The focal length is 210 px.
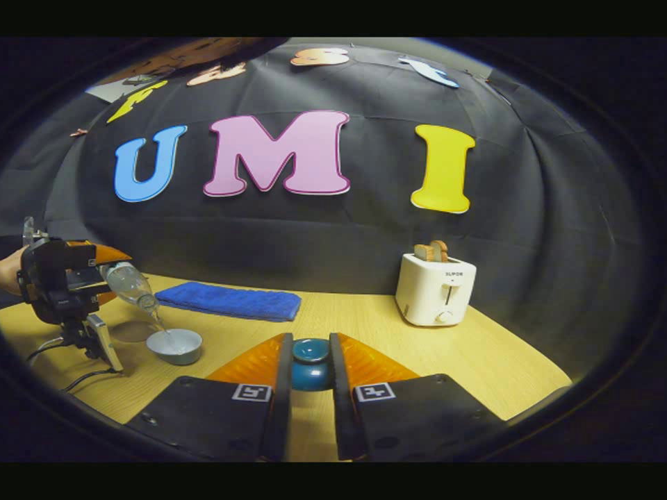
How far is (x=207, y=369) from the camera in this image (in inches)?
7.57

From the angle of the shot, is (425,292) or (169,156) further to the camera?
(169,156)

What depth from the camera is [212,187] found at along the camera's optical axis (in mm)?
463

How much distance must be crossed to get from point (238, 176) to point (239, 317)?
1.253ft

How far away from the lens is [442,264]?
1.195 feet

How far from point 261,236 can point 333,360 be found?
0.463m

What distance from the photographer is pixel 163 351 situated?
17.6 cm

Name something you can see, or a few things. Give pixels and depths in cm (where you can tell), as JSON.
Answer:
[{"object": "teacup lid", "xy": [310, 368], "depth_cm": 10.4}, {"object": "desk", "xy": [489, 361]}, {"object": "toaster", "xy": [437, 297], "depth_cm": 35.4}]

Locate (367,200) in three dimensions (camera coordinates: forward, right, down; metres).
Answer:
(0.492, 0.083, -0.136)

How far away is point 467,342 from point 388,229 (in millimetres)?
354

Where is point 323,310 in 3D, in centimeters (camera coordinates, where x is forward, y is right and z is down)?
(44.8, -2.0, 14.9)

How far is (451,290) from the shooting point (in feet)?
1.144

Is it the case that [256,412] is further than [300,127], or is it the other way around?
[300,127]

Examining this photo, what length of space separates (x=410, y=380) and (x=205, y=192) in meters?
0.599

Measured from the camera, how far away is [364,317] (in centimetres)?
41.7

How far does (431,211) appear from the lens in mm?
501

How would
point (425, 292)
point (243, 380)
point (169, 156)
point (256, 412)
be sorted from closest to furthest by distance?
point (256, 412) < point (243, 380) < point (425, 292) < point (169, 156)

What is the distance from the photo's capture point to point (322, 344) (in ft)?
0.411
